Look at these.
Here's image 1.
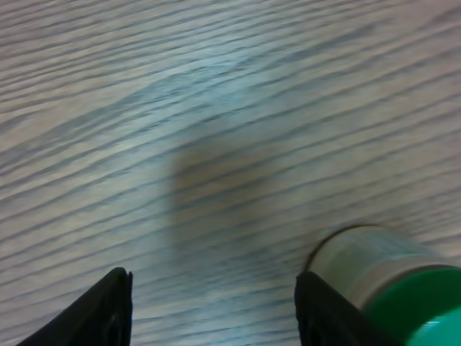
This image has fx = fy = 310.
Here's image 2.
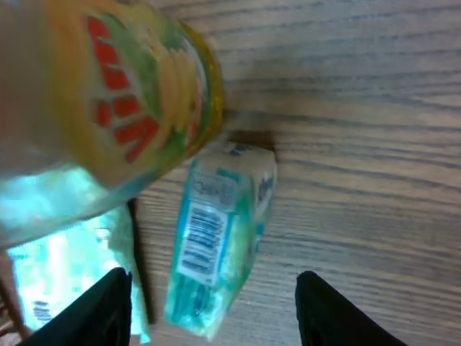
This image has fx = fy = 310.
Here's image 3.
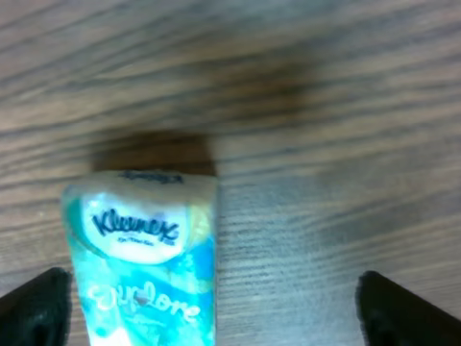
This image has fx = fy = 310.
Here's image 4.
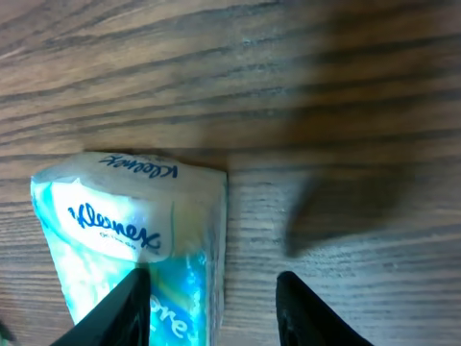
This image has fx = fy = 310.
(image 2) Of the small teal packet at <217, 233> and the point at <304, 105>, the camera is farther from the point at <304, 105>.
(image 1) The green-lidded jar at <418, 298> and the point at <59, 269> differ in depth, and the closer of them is the green-lidded jar at <418, 298>.
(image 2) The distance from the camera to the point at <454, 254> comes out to 15 centimeters.
